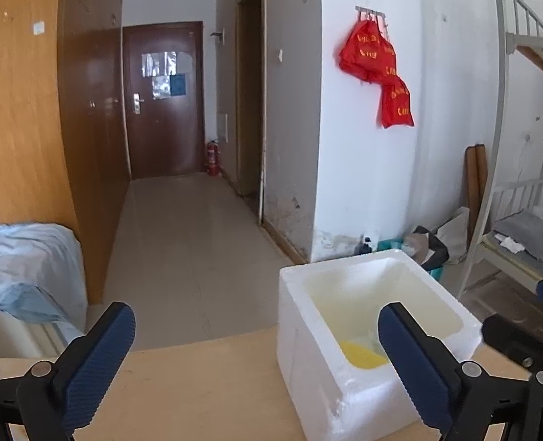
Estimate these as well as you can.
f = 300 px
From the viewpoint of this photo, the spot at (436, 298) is 1 foot away.
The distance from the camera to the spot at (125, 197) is 10 feet.
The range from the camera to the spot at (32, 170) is 4 feet.
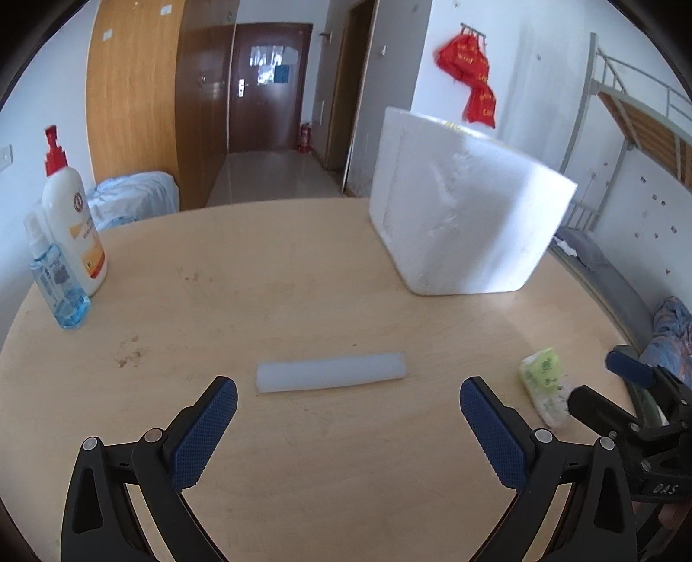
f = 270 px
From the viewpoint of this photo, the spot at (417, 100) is 4 feet away.
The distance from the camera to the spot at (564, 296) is 1 foot.
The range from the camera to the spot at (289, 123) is 10 feet.
